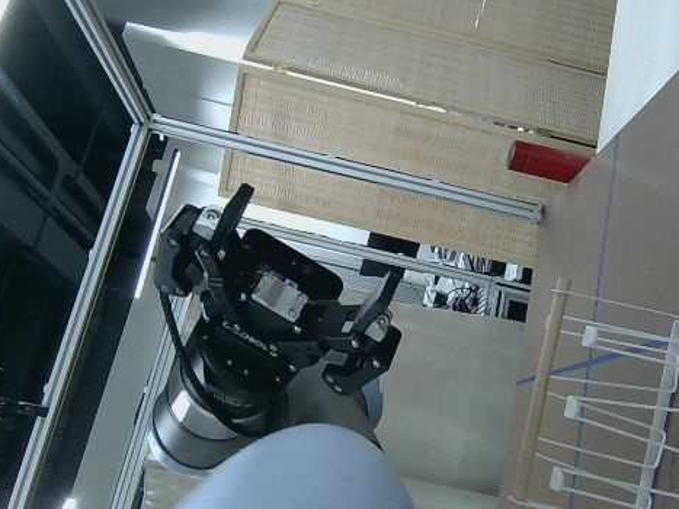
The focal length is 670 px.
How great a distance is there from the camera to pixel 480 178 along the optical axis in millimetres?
1952

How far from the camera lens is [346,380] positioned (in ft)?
1.42

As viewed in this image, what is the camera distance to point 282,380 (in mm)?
475

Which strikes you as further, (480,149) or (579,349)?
(480,149)

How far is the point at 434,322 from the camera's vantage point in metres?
2.02

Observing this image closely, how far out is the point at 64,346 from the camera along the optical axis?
4.066ft

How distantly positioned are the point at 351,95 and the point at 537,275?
0.82 meters

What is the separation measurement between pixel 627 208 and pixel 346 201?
109.4 centimetres

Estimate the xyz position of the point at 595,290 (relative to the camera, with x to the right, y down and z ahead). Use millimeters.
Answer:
(415, 58, 1066)

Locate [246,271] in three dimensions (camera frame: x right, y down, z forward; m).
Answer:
(-0.057, 0.010, 0.418)

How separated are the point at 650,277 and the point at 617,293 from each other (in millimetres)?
103

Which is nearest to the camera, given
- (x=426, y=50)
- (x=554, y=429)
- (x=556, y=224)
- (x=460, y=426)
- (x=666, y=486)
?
(x=666, y=486)

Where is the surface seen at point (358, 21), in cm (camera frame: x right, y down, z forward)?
(6.2, -75.2, 218.5)

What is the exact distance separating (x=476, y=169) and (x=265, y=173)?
621mm

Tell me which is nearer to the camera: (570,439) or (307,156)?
(570,439)

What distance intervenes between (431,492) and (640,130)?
3.965 ft

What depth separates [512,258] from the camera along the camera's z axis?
78.46 inches

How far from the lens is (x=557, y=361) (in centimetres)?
117.8

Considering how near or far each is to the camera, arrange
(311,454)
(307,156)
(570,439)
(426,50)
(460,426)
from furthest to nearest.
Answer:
1. (426,50)
2. (460,426)
3. (307,156)
4. (570,439)
5. (311,454)

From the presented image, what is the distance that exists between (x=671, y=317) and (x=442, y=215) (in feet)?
4.07

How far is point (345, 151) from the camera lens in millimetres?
1964

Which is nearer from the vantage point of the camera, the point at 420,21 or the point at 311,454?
the point at 311,454

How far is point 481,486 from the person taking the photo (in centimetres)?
191.2
